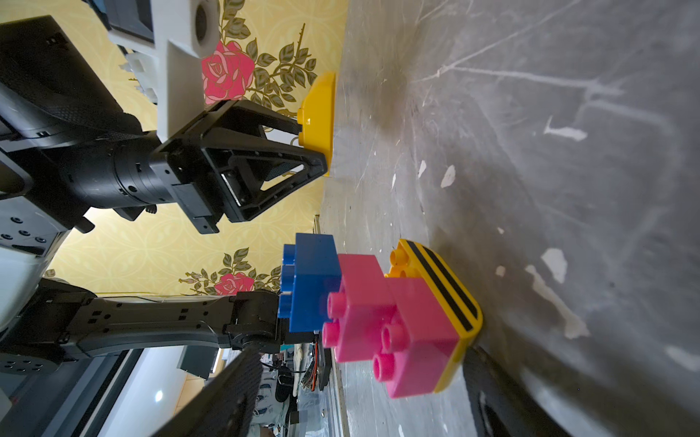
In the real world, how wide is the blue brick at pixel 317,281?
about 2.4 cm
